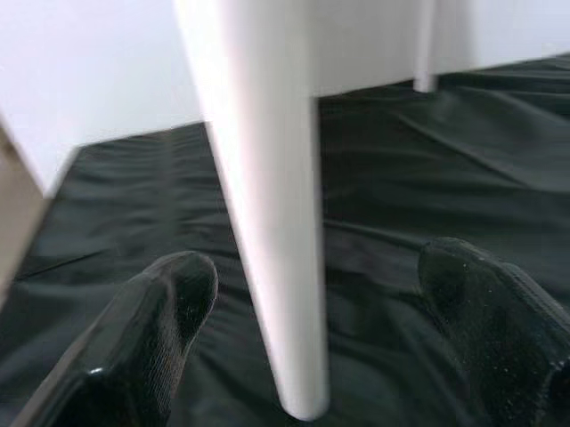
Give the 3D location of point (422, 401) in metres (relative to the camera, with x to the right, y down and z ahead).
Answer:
(0.082, 0.114, 0.217)

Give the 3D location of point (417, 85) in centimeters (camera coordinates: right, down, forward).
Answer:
(24.2, -23.6, 66.7)

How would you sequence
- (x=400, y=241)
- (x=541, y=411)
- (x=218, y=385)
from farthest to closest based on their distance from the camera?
1. (x=400, y=241)
2. (x=218, y=385)
3. (x=541, y=411)

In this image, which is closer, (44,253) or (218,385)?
(218,385)

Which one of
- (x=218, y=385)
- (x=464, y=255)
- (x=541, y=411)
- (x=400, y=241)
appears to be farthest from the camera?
(x=400, y=241)

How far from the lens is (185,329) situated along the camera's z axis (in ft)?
0.271

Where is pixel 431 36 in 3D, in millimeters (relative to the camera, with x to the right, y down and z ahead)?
(257, -311, 635)

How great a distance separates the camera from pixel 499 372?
7.0cm

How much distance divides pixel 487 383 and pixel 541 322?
19 millimetres

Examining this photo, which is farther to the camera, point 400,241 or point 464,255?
point 400,241

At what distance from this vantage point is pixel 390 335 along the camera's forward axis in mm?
253

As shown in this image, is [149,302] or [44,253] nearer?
[149,302]

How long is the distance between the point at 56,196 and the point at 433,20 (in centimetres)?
65.1

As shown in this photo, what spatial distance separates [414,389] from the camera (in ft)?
0.732

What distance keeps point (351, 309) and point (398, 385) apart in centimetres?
6.4

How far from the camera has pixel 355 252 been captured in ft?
1.064

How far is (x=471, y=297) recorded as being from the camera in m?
0.079

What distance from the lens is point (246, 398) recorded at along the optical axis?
227 millimetres

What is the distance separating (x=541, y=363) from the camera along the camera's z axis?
0.198ft

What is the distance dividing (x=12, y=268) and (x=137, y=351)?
15.05 inches

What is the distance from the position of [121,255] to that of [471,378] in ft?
1.119

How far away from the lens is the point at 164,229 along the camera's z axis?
381 mm

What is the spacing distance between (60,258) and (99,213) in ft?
0.258
